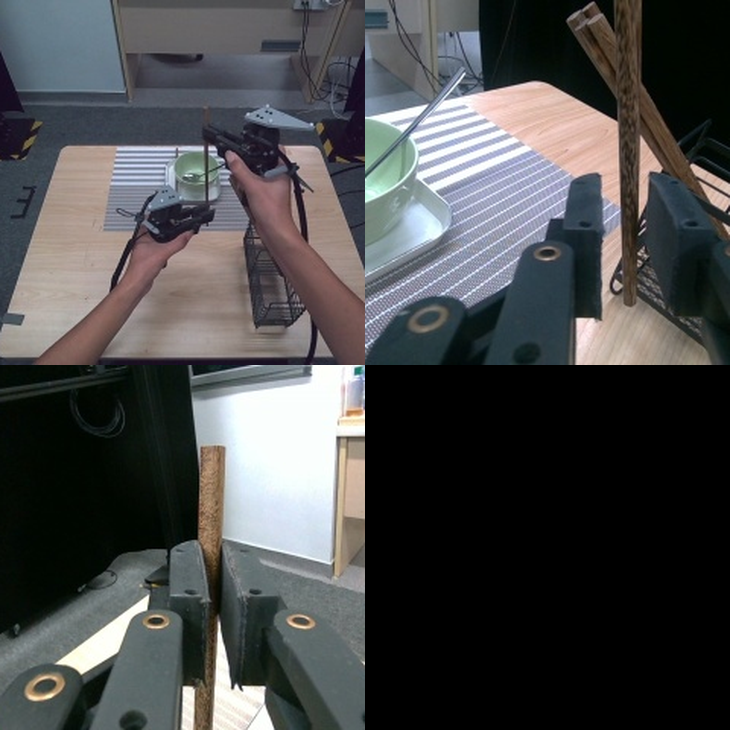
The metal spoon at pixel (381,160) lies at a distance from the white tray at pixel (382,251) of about 7.2 centimeters.
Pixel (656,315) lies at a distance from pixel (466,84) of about 175.2 centimeters.
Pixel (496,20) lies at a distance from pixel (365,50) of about 100.7 centimeters.
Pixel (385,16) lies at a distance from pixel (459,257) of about 135.2 centimeters.
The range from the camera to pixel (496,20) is 134.8 centimeters.
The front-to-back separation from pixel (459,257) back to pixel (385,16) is 103.4 centimeters.
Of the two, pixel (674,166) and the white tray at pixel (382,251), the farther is the white tray at pixel (382,251).
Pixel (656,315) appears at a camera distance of 25.9 centimeters.
